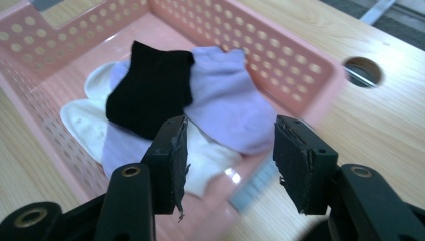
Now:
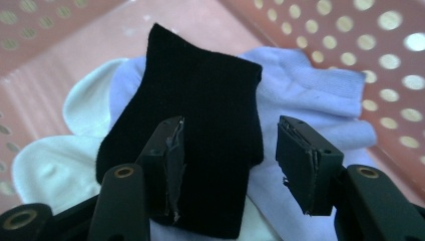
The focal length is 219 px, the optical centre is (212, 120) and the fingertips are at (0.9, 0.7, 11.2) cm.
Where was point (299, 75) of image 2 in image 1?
[216, 58]
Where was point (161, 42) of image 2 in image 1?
[139, 50]
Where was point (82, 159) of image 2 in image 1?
[96, 112]
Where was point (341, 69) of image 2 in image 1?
[234, 50]
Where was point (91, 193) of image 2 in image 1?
[101, 134]
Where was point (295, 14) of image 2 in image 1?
[208, 27]
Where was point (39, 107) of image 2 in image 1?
[66, 95]
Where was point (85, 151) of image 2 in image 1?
[98, 107]
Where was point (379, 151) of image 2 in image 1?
[264, 91]
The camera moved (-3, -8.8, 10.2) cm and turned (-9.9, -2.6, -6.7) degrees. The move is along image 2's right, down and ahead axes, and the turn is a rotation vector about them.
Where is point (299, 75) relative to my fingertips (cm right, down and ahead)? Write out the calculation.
In image 1: (216, 58)
Lens distortion: small
Without the rotation = (216, 58) rotated by (9.9, 2.6, 6.7) degrees = (237, 16)
Disparity in x = 237 − 299 = -62 px
Pixels from centre = 237 − 212 = 25 px
Depth = (focal length × move right − pixels from centre × move ahead) / disparity = (219 × (-3) − 25 × 10.2) / (-62) = (-657 − 255) / (-62) = -912 / (-62) = 14.7 cm
Right of the camera = (x − centre x) × depth / focal length = (299 − 212) × 14.7 / 219 = 5.8 cm
Down from the camera = (y − centre y) × depth / focal length = (75 − 120) × 14.7 / 219 = -3.0 cm
From the fingertips = (right, down, depth) − fingertips = (5.8, -3.0, 14.7) − (0.9, 0.7, 11.2) = (4.9, -3.7, 3.5) cm
Is that point where the fingertips would close? no
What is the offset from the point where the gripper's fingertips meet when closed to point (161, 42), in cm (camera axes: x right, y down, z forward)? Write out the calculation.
In image 1: (139, 50)
Lens distortion: small
Without the rotation = (139, 50) rotated by (9.9, 2.6, 6.7) degrees = (156, -1)
Disparity in y = -1 − 42 = -43 px
Pixels from centre = -1 − 120 = -121 px
Depth = (focal length × move down − pixels from centre × move ahead) / disparity = (219 × (-8.8) − (-121) × 10.2) / (-43) = (-1927.2 − (-1234.2)) / (-43) = -693 / (-43) = 16.1 cm
Right of the camera = (x − centre x) × depth / focal length = (161 − 212) × 16.1 / 219 = -3.7 cm
Down from the camera = (y − centre y) × depth / focal length = (42 − 120) × 16.1 / 219 = -5.7 cm
From the fingertips = (right, down, depth) − fingertips = (-3.7, -5.7, 16.1) − (0.9, 0.7, 11.2) = (-4.6, -6.4, 4.9) cm
Is that point where the fingertips would close? no
